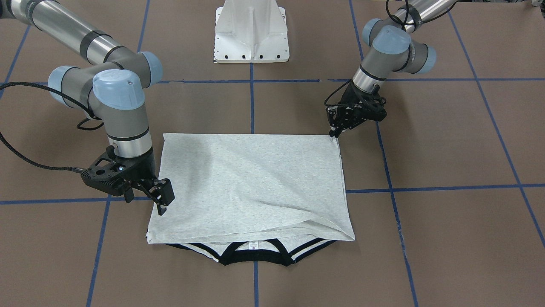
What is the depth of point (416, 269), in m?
0.766
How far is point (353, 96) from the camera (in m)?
0.772
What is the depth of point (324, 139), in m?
0.900
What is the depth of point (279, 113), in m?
0.955
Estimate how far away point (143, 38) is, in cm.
105.9
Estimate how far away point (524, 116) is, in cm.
99.4
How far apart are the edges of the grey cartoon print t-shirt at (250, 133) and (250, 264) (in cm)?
37.0
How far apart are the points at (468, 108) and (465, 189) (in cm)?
30.7
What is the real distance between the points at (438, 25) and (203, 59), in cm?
91.9
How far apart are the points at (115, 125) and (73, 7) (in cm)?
91.4
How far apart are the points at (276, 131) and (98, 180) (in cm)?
52.5
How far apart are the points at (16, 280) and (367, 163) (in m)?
0.973
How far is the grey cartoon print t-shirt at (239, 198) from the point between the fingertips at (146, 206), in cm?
23.6
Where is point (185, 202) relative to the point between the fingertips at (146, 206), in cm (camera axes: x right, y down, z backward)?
6.1, 0.9, -10.8
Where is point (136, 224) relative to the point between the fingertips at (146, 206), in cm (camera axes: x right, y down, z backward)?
-6.4, 6.5, -8.6
